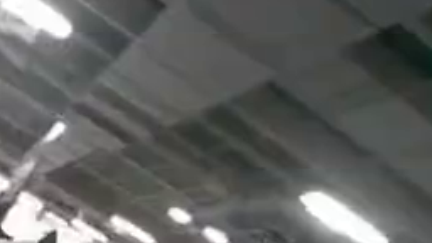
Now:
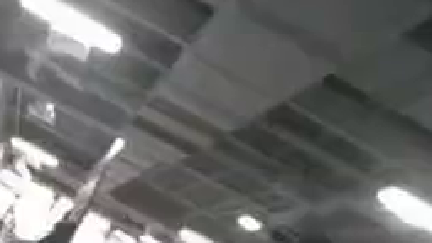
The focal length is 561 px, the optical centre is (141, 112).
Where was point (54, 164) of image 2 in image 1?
out of view
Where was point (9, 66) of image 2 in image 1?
out of view
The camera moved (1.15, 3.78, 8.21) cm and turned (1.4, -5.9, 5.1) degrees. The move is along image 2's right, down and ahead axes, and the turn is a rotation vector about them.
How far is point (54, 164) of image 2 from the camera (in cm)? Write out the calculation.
In image 1: out of view, so can't triangulate
Depth ≈ 1073.4 cm
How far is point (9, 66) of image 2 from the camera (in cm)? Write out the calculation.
In image 1: out of view, so can't triangulate
Depth ≈ 902.3 cm
